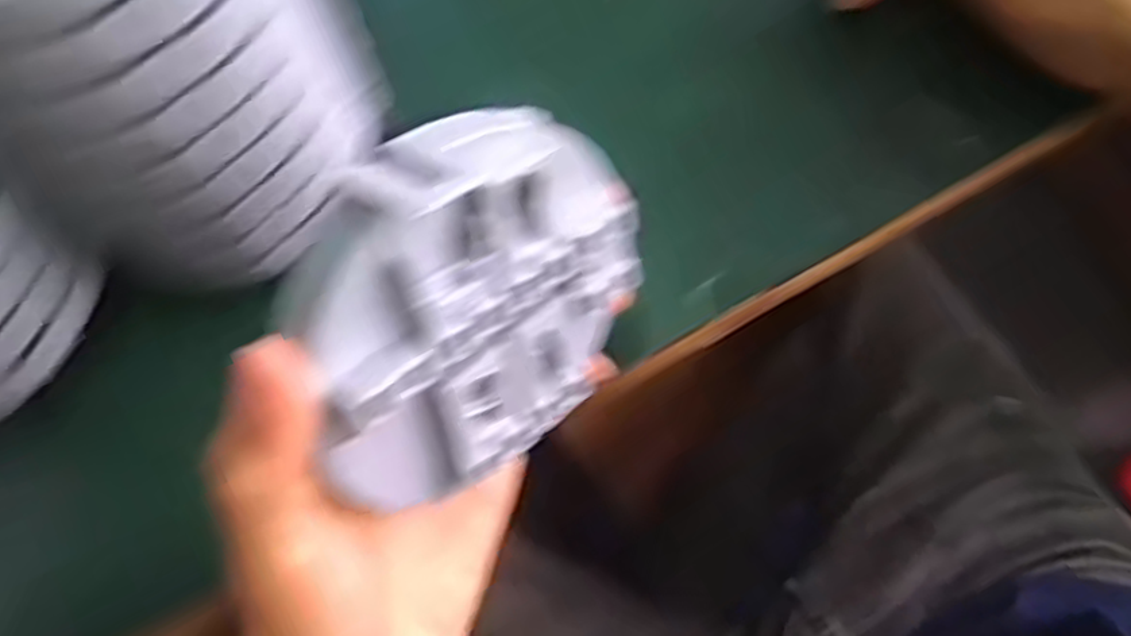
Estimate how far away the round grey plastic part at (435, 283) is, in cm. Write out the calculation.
Edges: (450, 115), (450, 495)
Real span ≈ 9.6 cm
Span in pixels = 495 − 115 = 380 px
Focal length ≈ 890 px
Distance = focal length × real span / span in pixels = 890 × 9.6 / 380 = 22.5 cm
